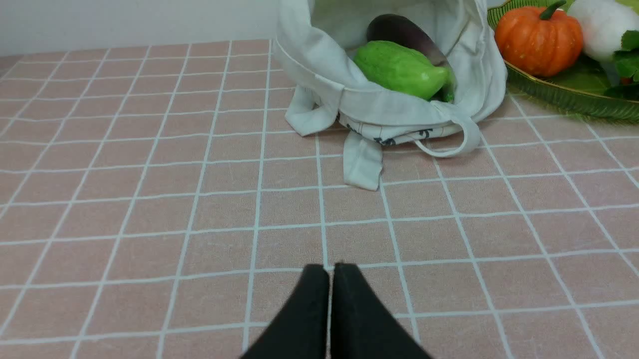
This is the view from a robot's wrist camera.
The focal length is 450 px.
Input: What distance separates the point at column 405, row 17 from the camera? Reply in plain English.
Output: The point at column 405, row 17 lies at roughly 456 millimeters from the camera.
Input: Give me the range from the camera to the point at column 371, row 332. Reply in plain English.
Output: Looking through the camera, the point at column 371, row 332 is about 81 millimeters away.
Input: How far is the point at column 239, row 160 from where the picture was taken? Reply in plain English.
Output: The camera depth at the point at column 239, row 160 is 377 millimeters.
Input: depth from camera for the point at column 227, row 162
Reply in plain English.
Output: The distance between the lens and the point at column 227, row 162 is 375 millimeters.
Input: the point at column 405, row 153 vs the point at column 309, row 22, which is further away
Reply in plain English.
Output: Looking at the point at column 405, row 153 and the point at column 309, row 22, the one further back is the point at column 405, row 153.
Input: Camera distance of the point at column 444, row 219? Reply in plain English.
Output: Looking through the camera, the point at column 444, row 219 is about 320 millimeters away.
